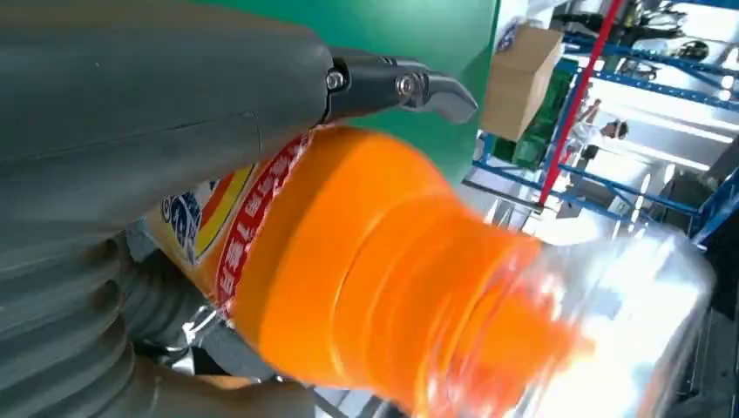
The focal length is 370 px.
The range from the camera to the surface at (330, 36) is 42.1 cm.
